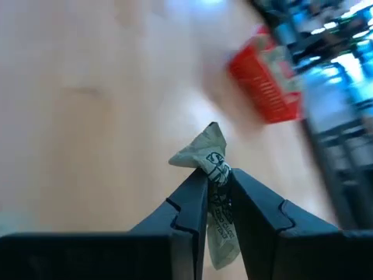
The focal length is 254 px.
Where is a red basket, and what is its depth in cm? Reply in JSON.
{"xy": [268, 74], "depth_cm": 37.4}
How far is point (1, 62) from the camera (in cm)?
15.7
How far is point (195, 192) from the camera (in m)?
0.08
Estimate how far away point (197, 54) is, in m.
0.35
